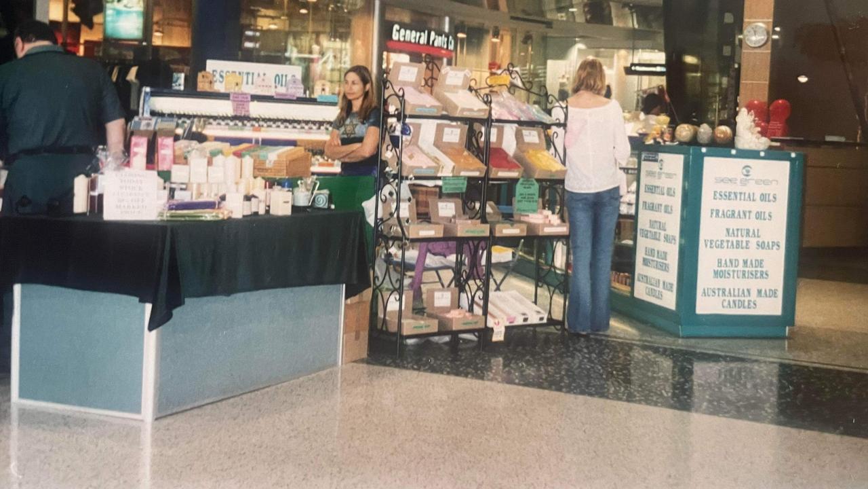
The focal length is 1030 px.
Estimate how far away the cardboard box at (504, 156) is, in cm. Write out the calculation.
Opposite edges: (506, 125), (505, 178)
Real size ≈ 31.9 cm
Size in pixels = √((506 - 505)² + (178 - 125)²) = 53 px
Depth = focal length · real size / size in pixels = 1030 · 31.9 / 53 = 619.9 cm
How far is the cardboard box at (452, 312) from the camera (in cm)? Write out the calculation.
Opposite edges: (427, 316), (483, 316)
Real size ≈ 33.4 cm
Size in pixels = 483 - 427 = 56 px
Depth = focal length · real size / size in pixels = 1030 · 33.4 / 56 = 614.3 cm
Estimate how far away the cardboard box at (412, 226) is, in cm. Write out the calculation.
Opposite edges: (380, 226), (444, 230)
Real size ≈ 36.2 cm
Size in pixels = √((444 - 380)² + (230 - 226)²) = 64 px
Depth = focal length · real size / size in pixels = 1030 · 36.2 / 64 = 582.6 cm
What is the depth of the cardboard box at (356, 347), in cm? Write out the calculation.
Opposite edges: (355, 331), (355, 361)
Real size ≈ 16.9 cm
Size in pixels = 361 - 331 = 30 px
Depth = focal length · real size / size in pixels = 1030 · 16.9 / 30 = 580.2 cm
